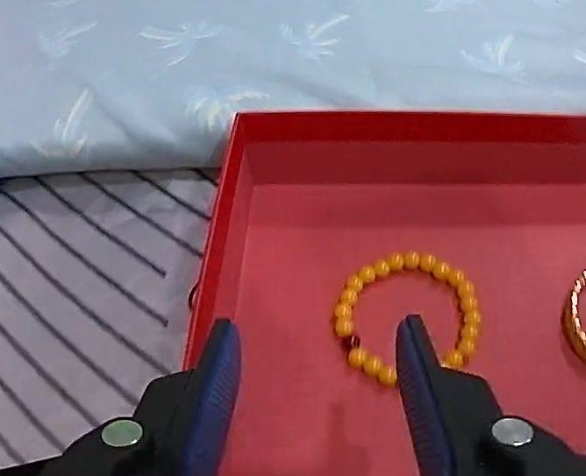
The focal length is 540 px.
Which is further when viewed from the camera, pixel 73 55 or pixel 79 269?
pixel 73 55

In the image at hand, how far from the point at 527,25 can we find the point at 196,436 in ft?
1.013

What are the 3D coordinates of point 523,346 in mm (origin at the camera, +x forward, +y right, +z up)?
(212, 97, -48)

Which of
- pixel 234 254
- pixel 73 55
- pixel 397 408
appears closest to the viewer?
pixel 397 408

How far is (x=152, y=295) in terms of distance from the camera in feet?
0.800

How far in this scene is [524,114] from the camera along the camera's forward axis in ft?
0.745

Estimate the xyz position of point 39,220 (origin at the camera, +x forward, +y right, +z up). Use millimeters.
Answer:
(273, -139, 7)

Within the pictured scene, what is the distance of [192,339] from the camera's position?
17.5 cm

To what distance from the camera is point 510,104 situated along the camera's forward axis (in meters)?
0.253

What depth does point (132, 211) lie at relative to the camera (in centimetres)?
27.3

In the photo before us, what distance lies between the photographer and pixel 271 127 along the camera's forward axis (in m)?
0.243

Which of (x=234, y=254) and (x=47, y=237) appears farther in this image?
(x=47, y=237)

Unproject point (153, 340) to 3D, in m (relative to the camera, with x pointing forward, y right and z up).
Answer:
(0.230, -0.062, -0.046)

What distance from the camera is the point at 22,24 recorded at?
0.323 metres

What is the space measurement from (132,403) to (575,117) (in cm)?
23.8

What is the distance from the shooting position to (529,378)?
20.3 centimetres

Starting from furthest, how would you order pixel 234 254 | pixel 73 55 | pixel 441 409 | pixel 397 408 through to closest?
pixel 73 55
pixel 234 254
pixel 397 408
pixel 441 409

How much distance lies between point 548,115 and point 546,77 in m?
0.052

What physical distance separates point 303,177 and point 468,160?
0.081 m

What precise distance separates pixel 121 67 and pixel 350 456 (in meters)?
0.231

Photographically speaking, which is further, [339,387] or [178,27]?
[178,27]

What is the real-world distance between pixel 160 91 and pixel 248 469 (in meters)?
0.187

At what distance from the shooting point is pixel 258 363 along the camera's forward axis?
0.715 feet
